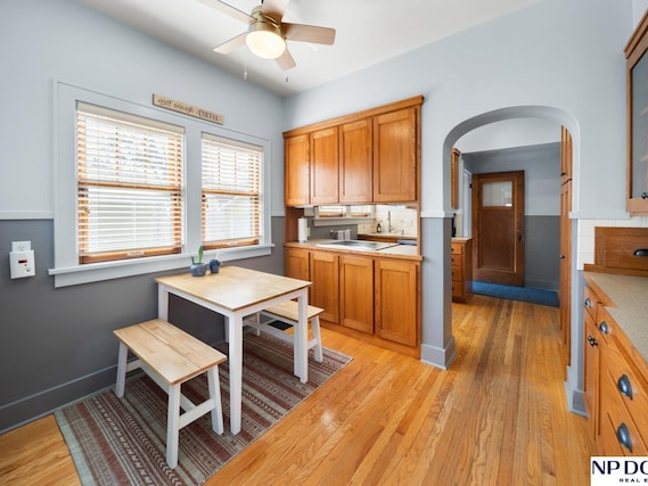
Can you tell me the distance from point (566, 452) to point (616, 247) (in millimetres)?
1274

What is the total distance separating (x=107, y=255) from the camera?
238 centimetres

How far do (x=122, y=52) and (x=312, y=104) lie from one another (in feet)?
5.96

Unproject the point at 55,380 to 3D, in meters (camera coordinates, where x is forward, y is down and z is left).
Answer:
(2.13, 0.97, 1.88)

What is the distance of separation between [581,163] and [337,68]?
2.35 m

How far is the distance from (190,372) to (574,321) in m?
2.53

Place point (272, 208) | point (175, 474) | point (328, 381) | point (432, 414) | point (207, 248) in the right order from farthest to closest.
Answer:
point (272, 208)
point (207, 248)
point (328, 381)
point (432, 414)
point (175, 474)

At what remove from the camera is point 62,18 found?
2100mm

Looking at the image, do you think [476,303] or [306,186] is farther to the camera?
[476,303]

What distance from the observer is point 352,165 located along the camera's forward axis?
3003 millimetres

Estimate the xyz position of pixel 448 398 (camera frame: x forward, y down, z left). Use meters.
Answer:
(2.07, 1.15, -0.92)

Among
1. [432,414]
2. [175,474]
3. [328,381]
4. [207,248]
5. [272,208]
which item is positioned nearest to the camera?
[175,474]

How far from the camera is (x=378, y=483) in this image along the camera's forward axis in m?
1.46

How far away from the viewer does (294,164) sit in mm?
3594

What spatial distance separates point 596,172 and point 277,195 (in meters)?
3.03

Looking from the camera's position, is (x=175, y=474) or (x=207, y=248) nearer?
(x=175, y=474)

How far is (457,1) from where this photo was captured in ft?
6.73

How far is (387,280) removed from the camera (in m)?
2.79

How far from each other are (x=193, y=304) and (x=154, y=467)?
55.8 inches

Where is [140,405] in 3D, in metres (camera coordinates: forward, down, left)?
(2.13, 1.17, 1.30)

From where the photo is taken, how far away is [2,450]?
1782mm

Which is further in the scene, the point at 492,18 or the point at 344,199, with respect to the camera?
the point at 344,199

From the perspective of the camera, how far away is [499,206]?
17.1 ft
